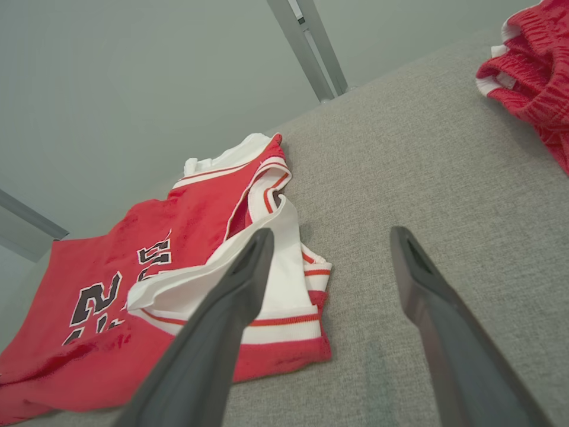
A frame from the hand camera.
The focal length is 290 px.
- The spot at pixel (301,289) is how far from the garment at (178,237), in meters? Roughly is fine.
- approximately 0.16 m
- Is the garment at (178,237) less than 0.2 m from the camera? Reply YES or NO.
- NO
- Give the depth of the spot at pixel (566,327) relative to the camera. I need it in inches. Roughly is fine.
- approximately 4 in
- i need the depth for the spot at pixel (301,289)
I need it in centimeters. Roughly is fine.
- approximately 18 cm
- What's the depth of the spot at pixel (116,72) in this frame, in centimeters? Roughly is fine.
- approximately 68 cm
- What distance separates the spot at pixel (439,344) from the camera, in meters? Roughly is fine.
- approximately 0.06 m
